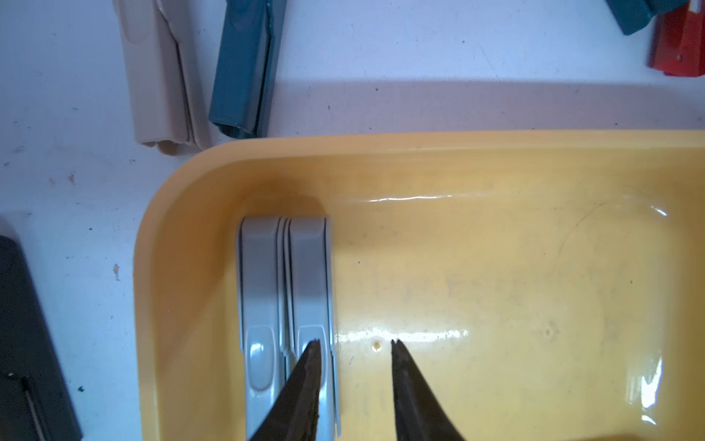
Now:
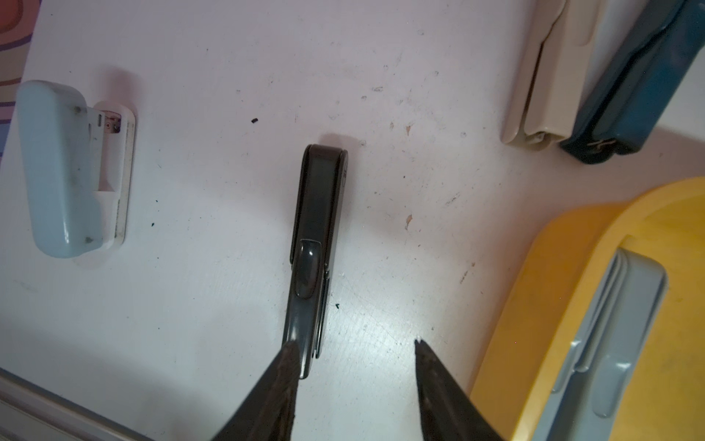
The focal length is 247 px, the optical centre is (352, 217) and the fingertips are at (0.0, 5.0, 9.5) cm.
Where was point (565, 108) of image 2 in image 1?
[150, 112]
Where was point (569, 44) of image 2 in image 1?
[127, 43]
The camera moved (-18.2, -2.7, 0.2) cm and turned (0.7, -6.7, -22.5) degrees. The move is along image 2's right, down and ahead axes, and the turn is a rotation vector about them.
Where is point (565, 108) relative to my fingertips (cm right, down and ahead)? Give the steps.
Same point in image 1: (150, 112)
Lens distortion: small
Without the rotation = (150, 112) rotated by (-0.7, 6.7, 22.5) degrees = (243, 64)
Shift in x = 243 - 565 = -322 px
Pixels from centre = 243 - 352 = -109 px
Depth = (focal length · move right - pixels from centre · move ahead) / shift = (247 · (-18.2) - (-109) · 0.2) / (-322) = (-4495.4 - (-21.8)) / (-322) = -4473.6 / (-322) = 13.9 cm
Right of the camera ≈ 12.0 cm
Down from the camera ≈ -5.7 cm
Offset = (right, down, depth) - fingertips = (12.0, -5.7, 13.9) - (0.0, 5.0, 9.5) = (12.0, -10.7, 4.4) cm
Would closing now pinch that exact spot? no
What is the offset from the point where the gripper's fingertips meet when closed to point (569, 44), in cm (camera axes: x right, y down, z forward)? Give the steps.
Same point in image 1: (127, 43)
Lens distortion: small
Without the rotation = (127, 43) rotated by (-0.7, 6.7, 22.5) degrees = (249, -1)
Shift in x = 249 - 569 = -320 px
Pixels from centre = 249 - 352 = -103 px
Depth = (focal length · move right - pixels from centre · move ahead) / shift = (247 · (-18.2) - (-103) · 0.2) / (-320) = (-4495.4 - (-20.6)) / (-320) = -4474.8 / (-320) = 14.0 cm
Right of the camera ≈ 12.4 cm
Down from the camera ≈ -9.2 cm
Offset = (right, down, depth) - fingertips = (12.4, -9.2, 14.0) - (0.0, 5.0, 9.5) = (12.4, -14.2, 4.5) cm
Would closing now pinch that exact spot? no
